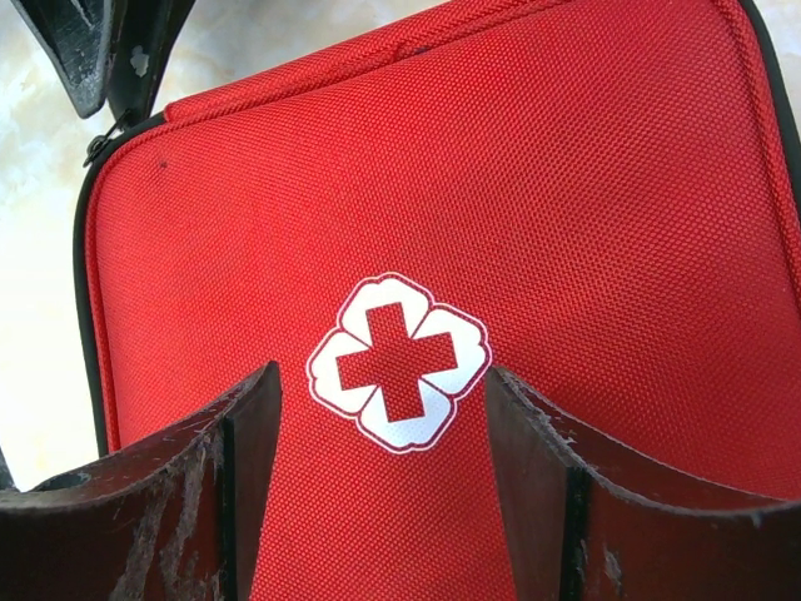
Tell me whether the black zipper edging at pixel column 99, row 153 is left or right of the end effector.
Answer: Left
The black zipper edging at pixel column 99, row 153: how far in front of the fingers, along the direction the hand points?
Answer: Roughly 11.5 centimeters
